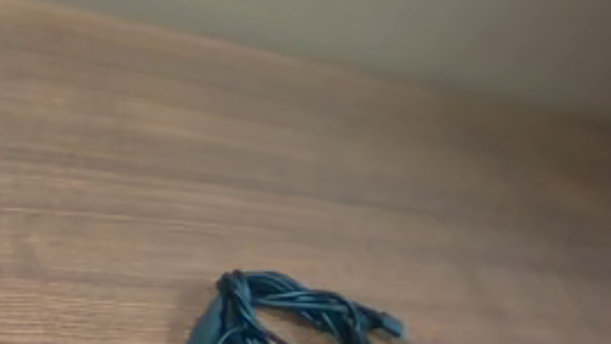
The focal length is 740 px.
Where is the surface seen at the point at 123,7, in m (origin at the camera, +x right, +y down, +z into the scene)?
(-0.170, -0.154, 0.663)

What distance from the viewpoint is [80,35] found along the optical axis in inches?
23.28

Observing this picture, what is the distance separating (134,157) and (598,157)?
0.615 meters

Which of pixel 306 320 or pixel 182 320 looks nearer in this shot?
pixel 182 320

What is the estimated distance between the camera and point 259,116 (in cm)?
62.5

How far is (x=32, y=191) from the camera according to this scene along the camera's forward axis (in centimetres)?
42.1

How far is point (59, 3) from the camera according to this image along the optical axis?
0.618 metres

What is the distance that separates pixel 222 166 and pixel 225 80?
0.133 metres

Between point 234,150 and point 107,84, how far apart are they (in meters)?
0.111

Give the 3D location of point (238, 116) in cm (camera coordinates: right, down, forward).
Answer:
(-5.7, -4.6, 60.8)

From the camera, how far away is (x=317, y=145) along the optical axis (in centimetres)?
63.2

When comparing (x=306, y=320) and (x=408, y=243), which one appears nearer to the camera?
(x=306, y=320)

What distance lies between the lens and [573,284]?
65.0 centimetres

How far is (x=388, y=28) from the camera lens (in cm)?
80.2

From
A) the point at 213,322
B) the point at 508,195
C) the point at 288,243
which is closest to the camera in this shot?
the point at 213,322

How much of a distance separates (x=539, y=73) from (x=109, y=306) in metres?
0.692

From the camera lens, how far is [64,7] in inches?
24.32

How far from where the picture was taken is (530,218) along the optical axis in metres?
0.709

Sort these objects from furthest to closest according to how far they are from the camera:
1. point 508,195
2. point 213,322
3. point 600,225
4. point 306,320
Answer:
point 600,225, point 508,195, point 306,320, point 213,322

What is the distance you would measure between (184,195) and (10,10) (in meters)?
0.235

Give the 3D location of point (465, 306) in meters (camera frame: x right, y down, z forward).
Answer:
(0.106, 0.093, 0.548)

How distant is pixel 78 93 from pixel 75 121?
0.037 metres

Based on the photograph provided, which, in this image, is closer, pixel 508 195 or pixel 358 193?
pixel 358 193
